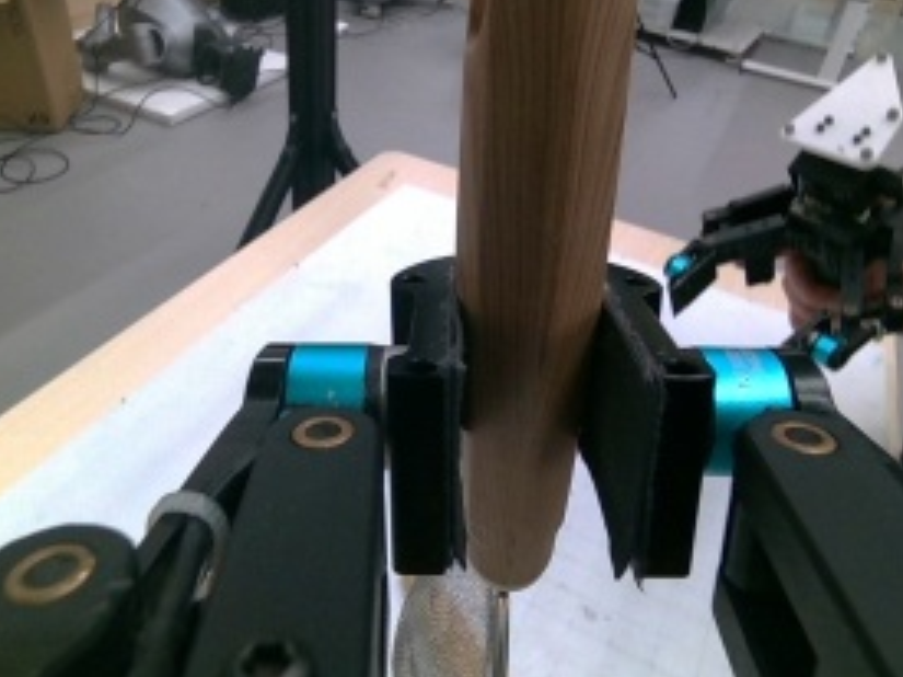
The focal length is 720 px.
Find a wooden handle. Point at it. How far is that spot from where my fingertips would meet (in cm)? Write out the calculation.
Where the fingertips would meet: pixel (511, 331), depth: about 11.4 cm
Wooden handle: pixel (550, 54), depth: about 7.6 cm
Forward = object depth - fingertip depth = 7.6 - 11.4 = -3.8 cm
Right of the fingertips: about 0.1 cm
Down from the fingertips: about -3.2 cm
Distance = sqrt(forward^2 + right^2 + down^2) = sqrt((-3.8)^2 + 0.1^2 + (-3.2)^2) = 5.0 cm
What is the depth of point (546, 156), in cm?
8.1
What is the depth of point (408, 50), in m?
3.150
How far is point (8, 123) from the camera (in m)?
2.168
